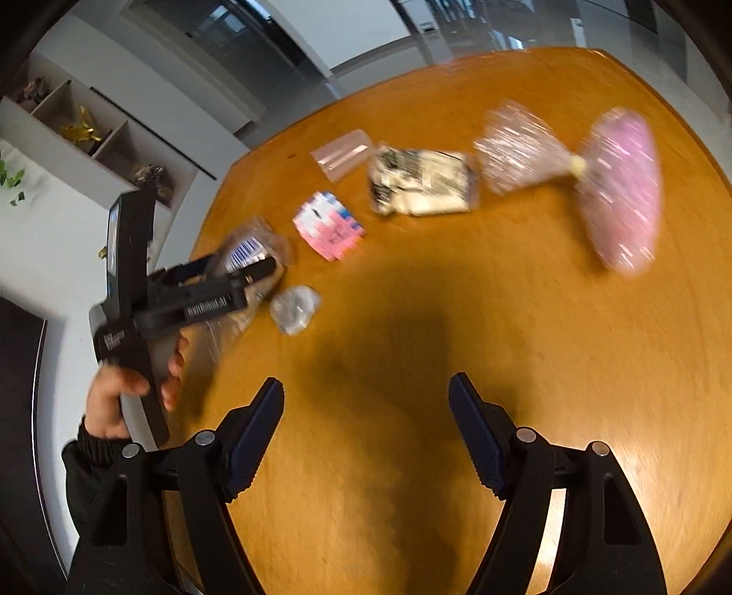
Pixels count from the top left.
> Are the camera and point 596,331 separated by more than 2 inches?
Yes.
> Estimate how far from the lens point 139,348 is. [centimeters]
15.6
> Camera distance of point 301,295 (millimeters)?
232
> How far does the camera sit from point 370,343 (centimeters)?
19.1
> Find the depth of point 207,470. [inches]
2.3
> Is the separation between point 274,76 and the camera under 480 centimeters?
Yes.
